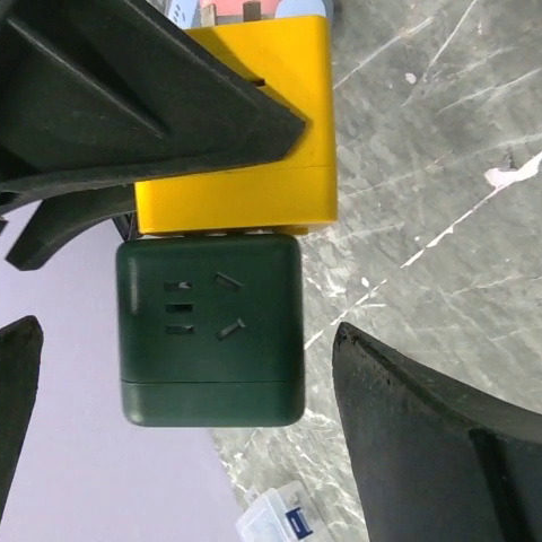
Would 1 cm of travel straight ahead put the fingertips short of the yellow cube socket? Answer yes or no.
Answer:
Yes
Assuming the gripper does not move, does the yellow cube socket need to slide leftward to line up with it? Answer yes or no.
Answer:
Yes
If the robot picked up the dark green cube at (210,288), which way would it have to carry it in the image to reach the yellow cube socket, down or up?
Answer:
Up
